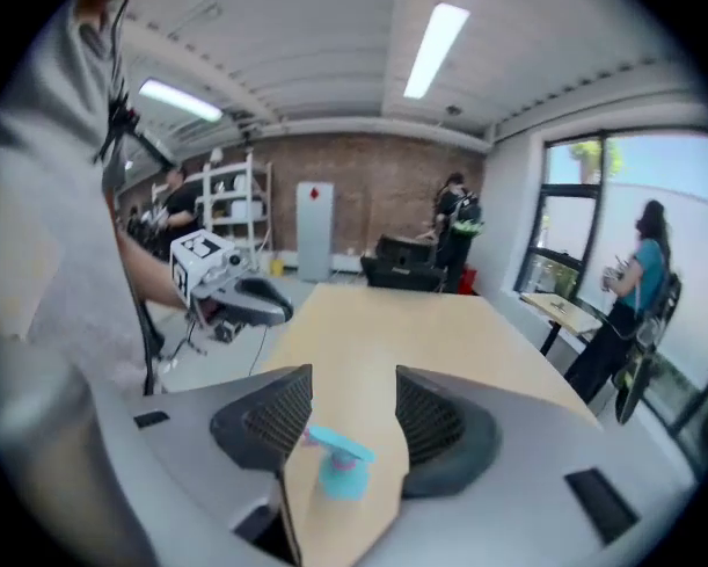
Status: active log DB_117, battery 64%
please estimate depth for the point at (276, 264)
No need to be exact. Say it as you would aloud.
Two hundred ninety-three centimetres
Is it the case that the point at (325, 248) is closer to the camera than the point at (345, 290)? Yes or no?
No
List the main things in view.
gripper, table, people, shelves, windows, ceiling lights
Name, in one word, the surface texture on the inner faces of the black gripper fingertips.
ridged
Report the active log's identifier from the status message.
DB_117
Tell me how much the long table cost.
I can't tell the table's price from a photo.
